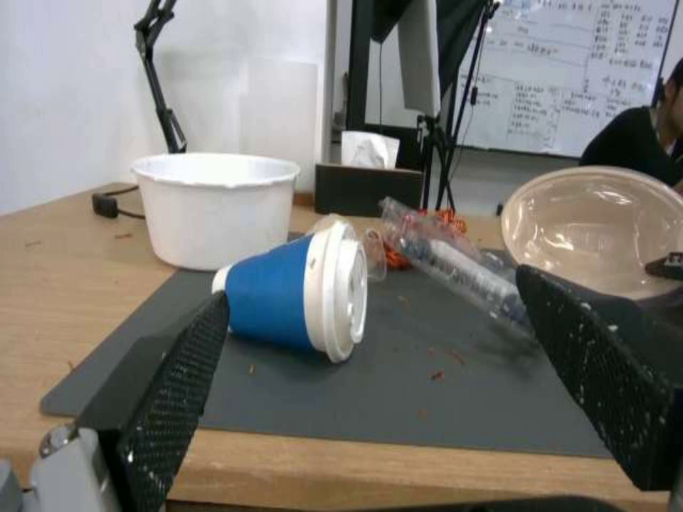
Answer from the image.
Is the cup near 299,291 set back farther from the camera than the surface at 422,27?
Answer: No.
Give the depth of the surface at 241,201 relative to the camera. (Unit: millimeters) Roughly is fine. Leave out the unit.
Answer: 410
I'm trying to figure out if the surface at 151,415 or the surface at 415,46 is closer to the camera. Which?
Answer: surface at 151,415
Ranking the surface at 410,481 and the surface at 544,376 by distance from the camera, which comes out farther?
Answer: surface at 544,376
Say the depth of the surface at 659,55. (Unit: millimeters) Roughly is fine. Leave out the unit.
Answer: 2386
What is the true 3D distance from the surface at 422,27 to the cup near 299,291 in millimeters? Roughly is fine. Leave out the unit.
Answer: 1218
